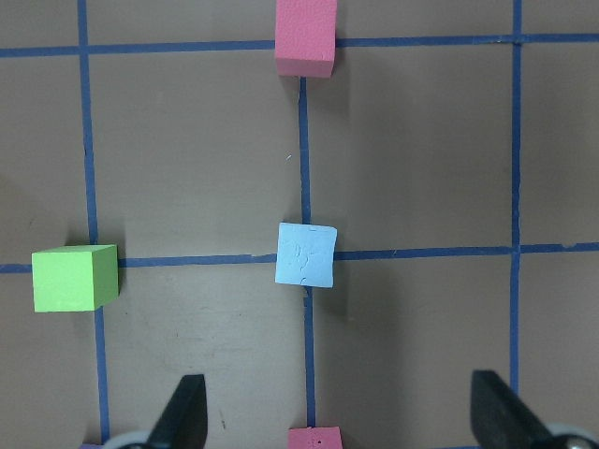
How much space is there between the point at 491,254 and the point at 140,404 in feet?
1.471

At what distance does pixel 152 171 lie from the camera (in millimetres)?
495

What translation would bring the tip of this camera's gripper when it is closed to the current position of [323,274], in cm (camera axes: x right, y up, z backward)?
(0.9, 0.5, -29.4)

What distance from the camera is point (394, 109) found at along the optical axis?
49.4cm

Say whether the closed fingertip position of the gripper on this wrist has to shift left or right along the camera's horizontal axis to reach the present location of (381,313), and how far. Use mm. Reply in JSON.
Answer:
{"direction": "right", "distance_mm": 79}

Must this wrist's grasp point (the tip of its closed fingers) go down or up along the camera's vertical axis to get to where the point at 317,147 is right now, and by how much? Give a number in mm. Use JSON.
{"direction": "up", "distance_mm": 146}

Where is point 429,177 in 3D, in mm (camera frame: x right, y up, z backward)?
(145, 54, -499)

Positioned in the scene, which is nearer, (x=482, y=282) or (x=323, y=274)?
(x=323, y=274)

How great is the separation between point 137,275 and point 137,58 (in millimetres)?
247

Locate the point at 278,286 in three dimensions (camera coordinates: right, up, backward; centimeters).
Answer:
(-2.9, -7.4, -50.5)

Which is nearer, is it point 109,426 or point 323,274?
point 323,274

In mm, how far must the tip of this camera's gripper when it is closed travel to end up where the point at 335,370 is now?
370

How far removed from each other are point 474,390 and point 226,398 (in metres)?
0.425

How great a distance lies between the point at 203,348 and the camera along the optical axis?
508 mm

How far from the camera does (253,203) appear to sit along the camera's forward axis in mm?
499

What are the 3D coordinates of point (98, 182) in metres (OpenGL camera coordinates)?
(-0.234, 0.047, -0.495)

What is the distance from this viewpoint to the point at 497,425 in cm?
12.6

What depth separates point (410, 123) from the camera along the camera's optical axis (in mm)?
495

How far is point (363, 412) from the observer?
514mm

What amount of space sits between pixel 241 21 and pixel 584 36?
0.391 m

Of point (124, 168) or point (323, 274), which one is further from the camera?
point (124, 168)

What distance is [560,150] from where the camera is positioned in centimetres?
49.8

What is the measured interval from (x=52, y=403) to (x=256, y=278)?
28.4 cm

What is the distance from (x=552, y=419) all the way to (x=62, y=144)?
66.0cm

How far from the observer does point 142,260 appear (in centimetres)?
50.1
